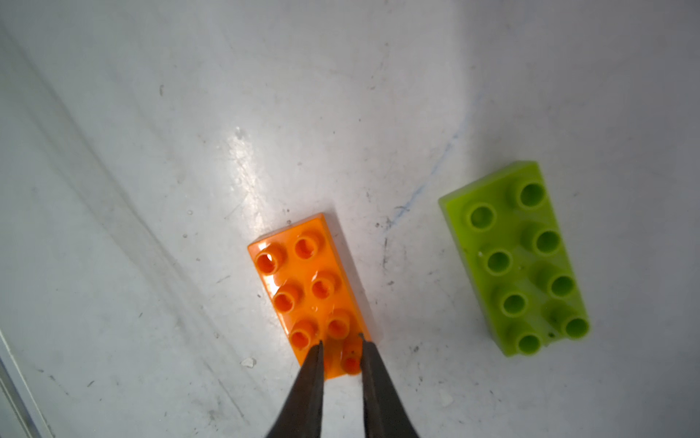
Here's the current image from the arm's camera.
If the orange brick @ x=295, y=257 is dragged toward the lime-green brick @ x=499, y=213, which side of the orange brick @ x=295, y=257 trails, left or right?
Left.
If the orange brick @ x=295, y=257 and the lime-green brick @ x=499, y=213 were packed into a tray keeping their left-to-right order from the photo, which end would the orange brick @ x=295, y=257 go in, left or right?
Left.
